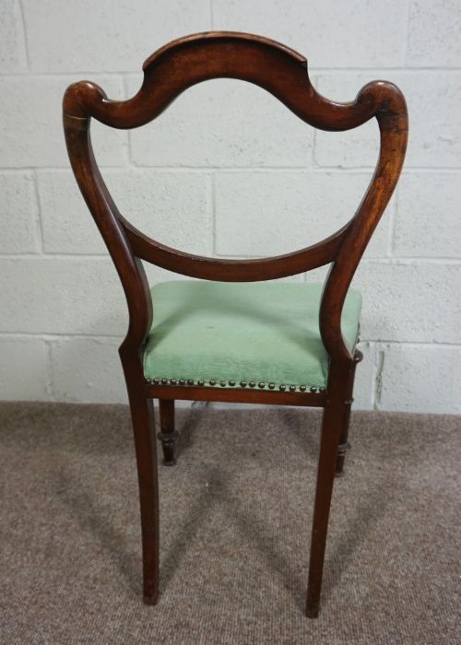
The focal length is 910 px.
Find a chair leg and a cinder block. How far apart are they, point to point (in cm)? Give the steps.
Chair leg: at (323, 502), depth: about 155.6 cm
Cinder block: at (223, 129), depth: about 210.9 cm
Difference across the image: about 77.2 cm
Depth difference = 210.9 - 155.6 = 55.3 cm
Total distance = sqrt(difference across the image^2 + depth difference^2) = sqrt(77.2^2 + 55.3^2) = 95.0 cm
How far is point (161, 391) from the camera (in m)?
1.541
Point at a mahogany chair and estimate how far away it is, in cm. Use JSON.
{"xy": [239, 317], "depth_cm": 160.1}
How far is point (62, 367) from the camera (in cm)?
239.0
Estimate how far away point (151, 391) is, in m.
1.544
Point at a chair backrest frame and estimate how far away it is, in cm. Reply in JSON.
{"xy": [298, 100], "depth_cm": 129.2}
